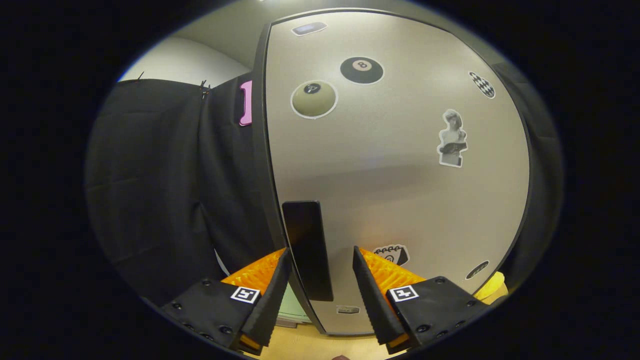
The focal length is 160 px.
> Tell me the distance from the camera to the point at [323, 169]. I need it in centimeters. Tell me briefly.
Roughly 13.6 cm.
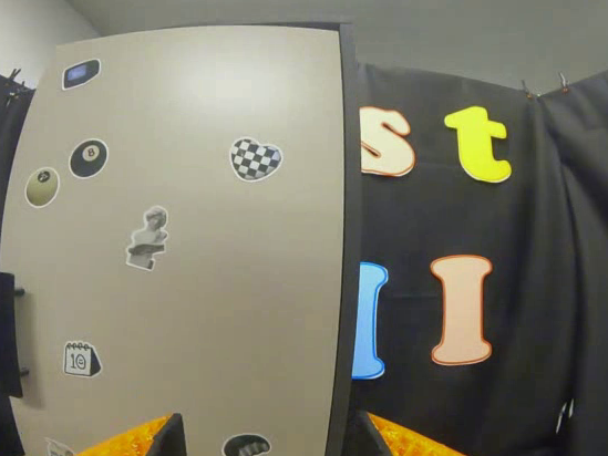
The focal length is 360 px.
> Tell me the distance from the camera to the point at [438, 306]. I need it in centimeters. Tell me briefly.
Roughly 82.9 cm.
